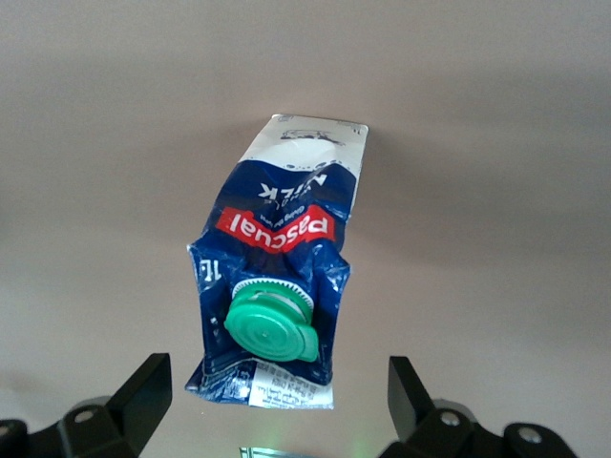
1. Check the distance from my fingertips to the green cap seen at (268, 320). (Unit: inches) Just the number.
1.8
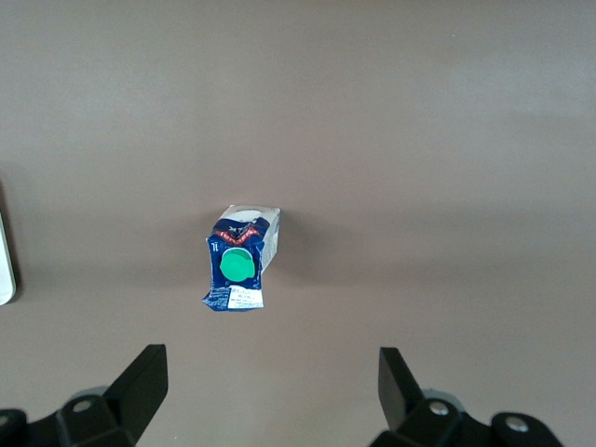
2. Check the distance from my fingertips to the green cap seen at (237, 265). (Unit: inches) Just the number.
7.9
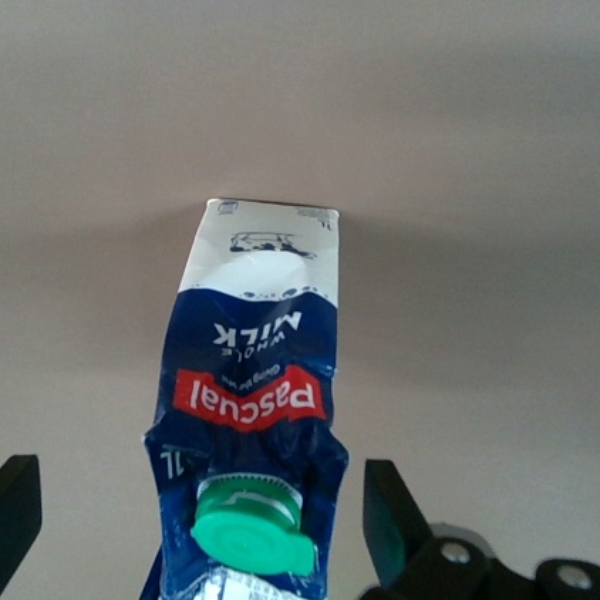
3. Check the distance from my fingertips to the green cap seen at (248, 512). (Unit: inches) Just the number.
0.8
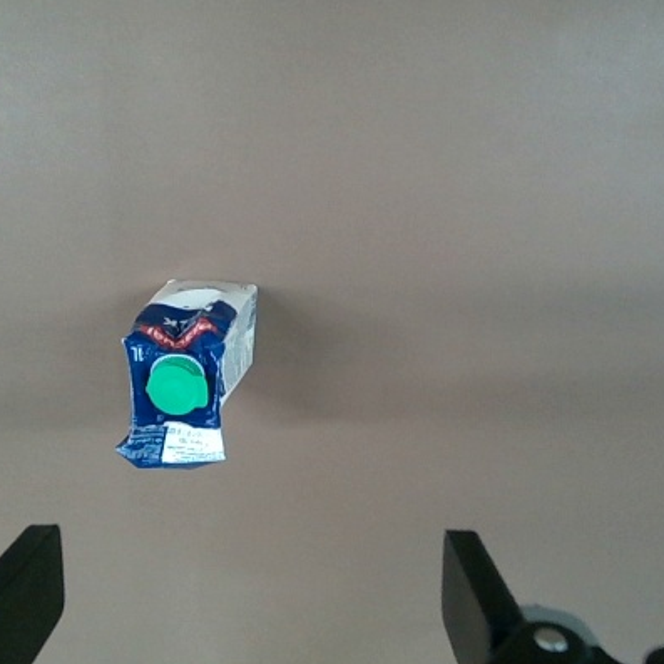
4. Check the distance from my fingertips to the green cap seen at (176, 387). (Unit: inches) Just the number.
8.1
